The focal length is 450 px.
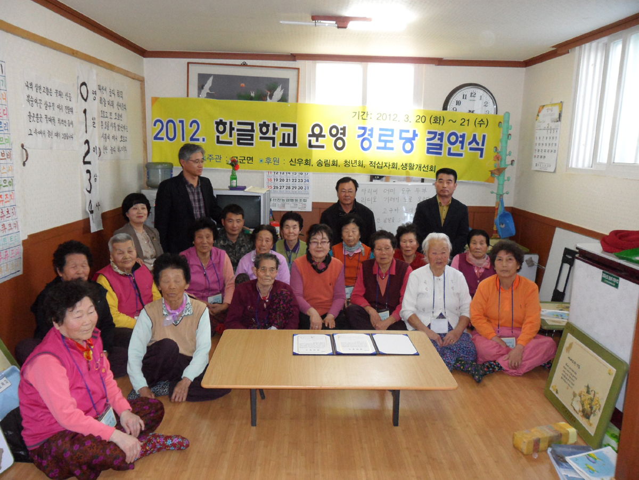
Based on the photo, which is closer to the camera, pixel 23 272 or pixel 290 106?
pixel 23 272

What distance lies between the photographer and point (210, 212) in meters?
4.71

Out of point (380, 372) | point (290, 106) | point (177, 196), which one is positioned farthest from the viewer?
point (290, 106)

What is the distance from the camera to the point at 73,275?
3.06 meters

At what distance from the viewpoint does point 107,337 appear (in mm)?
3227

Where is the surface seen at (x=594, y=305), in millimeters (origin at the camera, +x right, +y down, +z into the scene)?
(1649, 395, 2711)

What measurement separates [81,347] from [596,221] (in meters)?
4.42

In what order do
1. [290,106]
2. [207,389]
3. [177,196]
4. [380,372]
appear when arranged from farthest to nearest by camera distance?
1. [290,106]
2. [177,196]
3. [207,389]
4. [380,372]

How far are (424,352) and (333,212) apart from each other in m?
2.31

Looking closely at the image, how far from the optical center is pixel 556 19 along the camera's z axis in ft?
12.8

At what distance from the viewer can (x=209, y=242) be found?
3.85 meters

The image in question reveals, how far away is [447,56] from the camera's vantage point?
5469mm

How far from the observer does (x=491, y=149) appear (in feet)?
19.1

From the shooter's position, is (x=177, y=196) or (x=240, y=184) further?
(x=240, y=184)

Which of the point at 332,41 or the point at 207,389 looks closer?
the point at 207,389

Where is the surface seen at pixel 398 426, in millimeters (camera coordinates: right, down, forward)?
(473, 1124, 2717)

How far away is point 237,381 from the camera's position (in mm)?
2297

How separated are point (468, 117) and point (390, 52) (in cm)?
132

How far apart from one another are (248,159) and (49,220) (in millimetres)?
2633

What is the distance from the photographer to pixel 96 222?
4398 mm

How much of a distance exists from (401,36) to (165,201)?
2.89 meters

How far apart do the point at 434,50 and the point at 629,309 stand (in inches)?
150

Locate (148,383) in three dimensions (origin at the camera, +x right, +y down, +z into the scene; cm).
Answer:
(-111, 93, 294)
